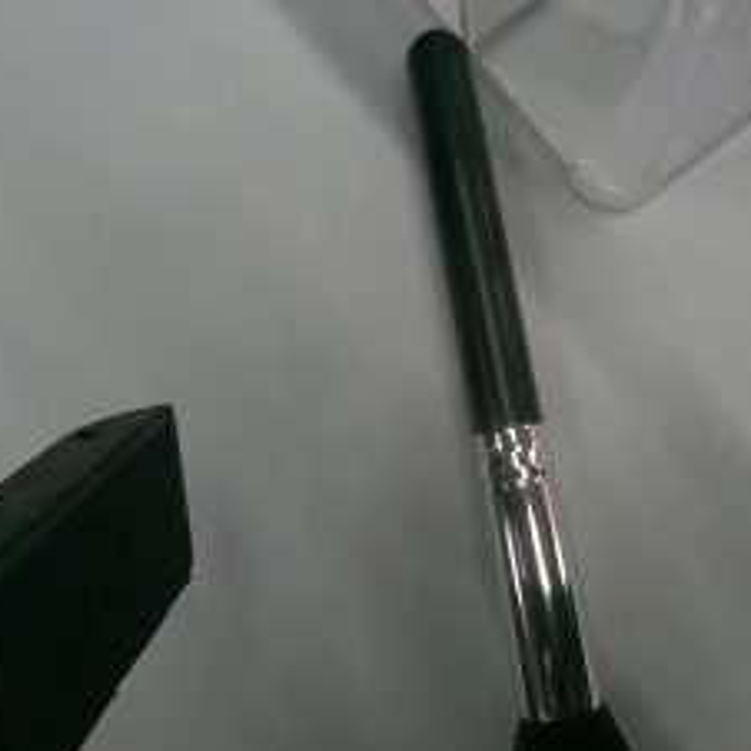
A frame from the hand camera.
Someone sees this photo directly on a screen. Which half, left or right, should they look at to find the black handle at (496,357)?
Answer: right
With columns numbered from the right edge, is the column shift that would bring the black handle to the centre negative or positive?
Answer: positive
